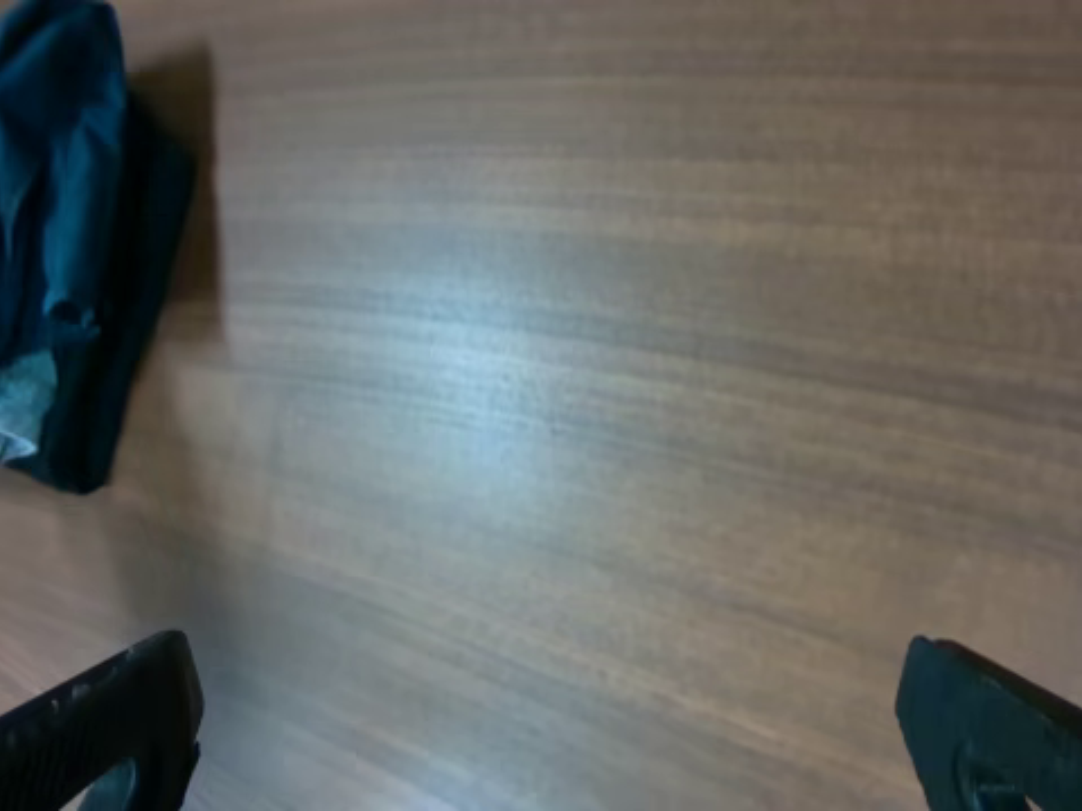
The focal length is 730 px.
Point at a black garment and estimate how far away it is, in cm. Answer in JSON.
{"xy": [68, 465], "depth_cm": 47.4}
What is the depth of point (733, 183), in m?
0.331
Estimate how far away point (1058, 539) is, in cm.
26.1
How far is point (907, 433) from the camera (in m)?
0.287
